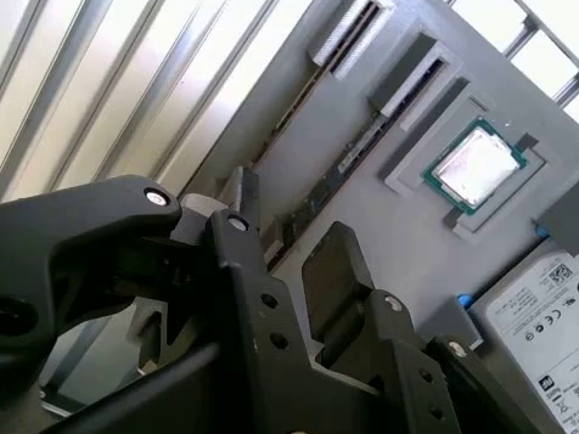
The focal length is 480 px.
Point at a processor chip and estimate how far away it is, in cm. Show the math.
Pixel: (479, 162)
Endpoints: (447, 196), (503, 140)
Size in pixels = √((503 - 447)² + (196 - 140)²) = 79 px
True size ≈ 3.5 cm
Distance from the camera = focal length · true size / size in pixels = 480 · 3.5 / 79 = 21.3 cm
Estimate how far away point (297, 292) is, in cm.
26.9
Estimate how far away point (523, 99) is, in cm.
22.2
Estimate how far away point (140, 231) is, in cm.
10.0
